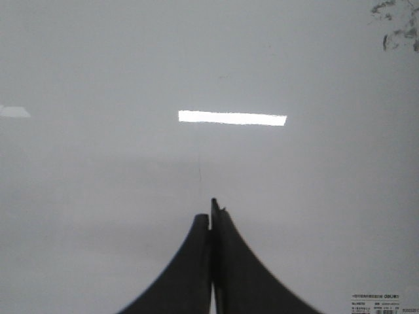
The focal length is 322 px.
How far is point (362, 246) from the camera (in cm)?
30.6
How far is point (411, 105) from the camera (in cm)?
30.7
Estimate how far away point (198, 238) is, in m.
0.093
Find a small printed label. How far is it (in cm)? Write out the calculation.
Pixel: (383, 305)
Edge pixels: (350, 303), (400, 303)
Span in the image = 400 - 350 = 50 px
Physical span ≈ 4.5 cm
Distance from the camera = focal length × physical span / span in the image = 322 × 4.5 / 50 = 29.0 cm
